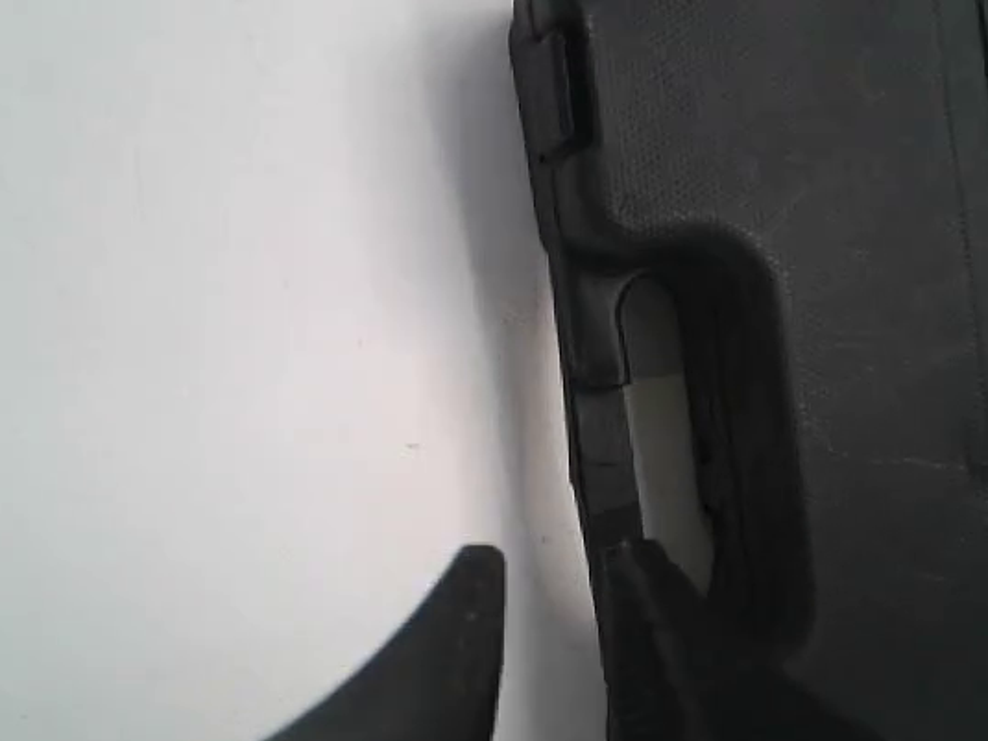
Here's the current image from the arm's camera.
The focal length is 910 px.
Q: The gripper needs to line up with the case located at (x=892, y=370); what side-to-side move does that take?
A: 8.2 cm to the right.
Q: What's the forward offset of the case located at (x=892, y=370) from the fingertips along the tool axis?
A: About 11.5 cm.
